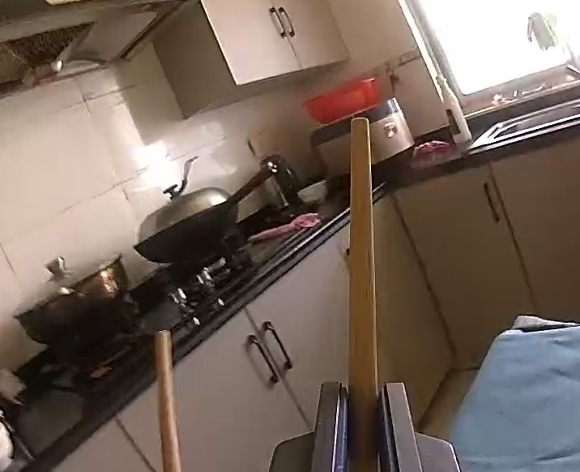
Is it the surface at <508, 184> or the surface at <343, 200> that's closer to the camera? the surface at <508, 184>
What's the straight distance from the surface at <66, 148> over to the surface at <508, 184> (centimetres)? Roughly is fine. ~134 cm
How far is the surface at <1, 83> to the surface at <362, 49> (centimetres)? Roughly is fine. ~147 cm
